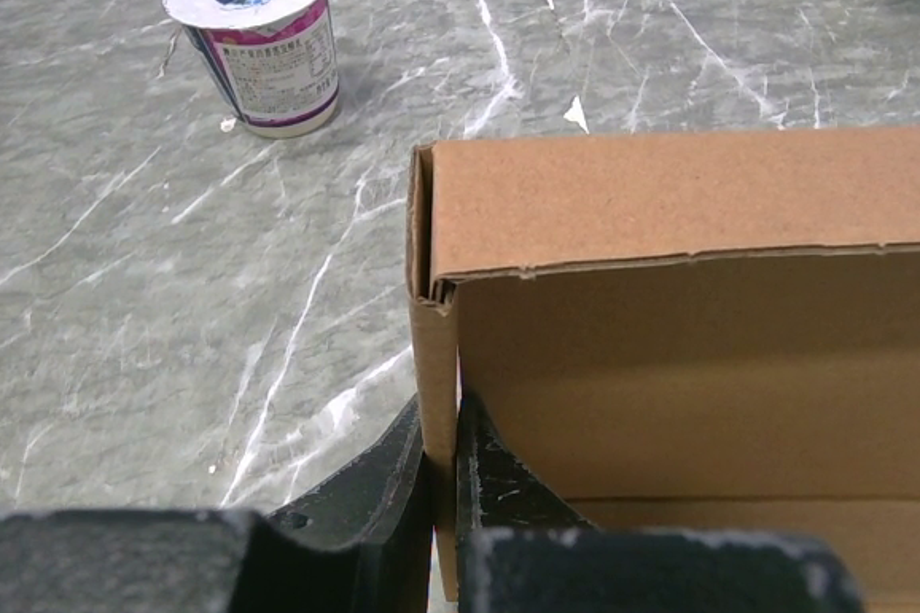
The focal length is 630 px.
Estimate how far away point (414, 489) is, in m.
0.093
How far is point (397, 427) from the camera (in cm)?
11.9
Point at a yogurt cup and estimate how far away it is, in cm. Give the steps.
Pixel: (261, 37)
Edges: (196, 47), (333, 36)
Apparent size = √((333 − 196)² + (47 − 36)²) = 137 px
True size ≈ 5.9 cm
Distance from the camera = focal length × true size / apparent size = 630 × 5.9 / 137 = 27.1 cm
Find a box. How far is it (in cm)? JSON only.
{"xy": [701, 347], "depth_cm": 13.2}
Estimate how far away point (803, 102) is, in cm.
30.6
